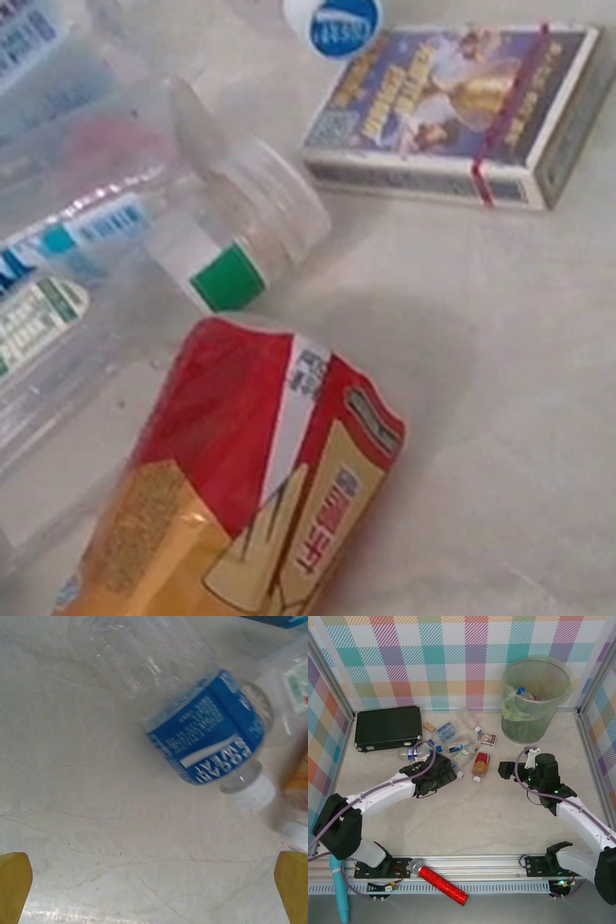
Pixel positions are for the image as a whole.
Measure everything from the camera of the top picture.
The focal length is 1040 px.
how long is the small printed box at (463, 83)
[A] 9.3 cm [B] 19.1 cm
[A] 9.3 cm
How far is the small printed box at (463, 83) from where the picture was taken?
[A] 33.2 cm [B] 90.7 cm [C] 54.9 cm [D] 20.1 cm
[A] 33.2 cm
